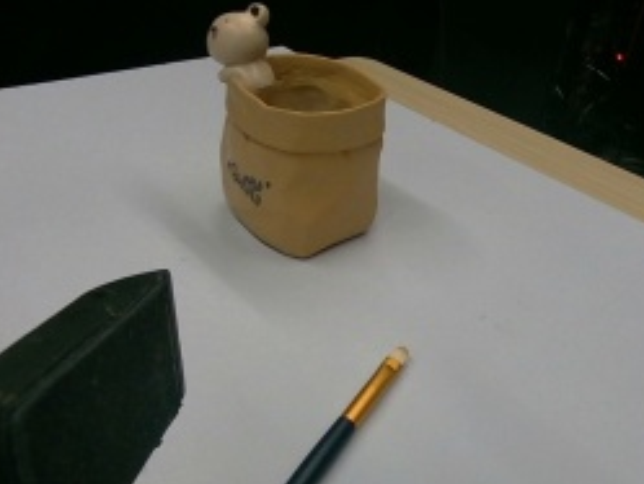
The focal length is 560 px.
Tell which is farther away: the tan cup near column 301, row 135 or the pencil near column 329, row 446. tan cup
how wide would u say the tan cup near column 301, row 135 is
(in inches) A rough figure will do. 3
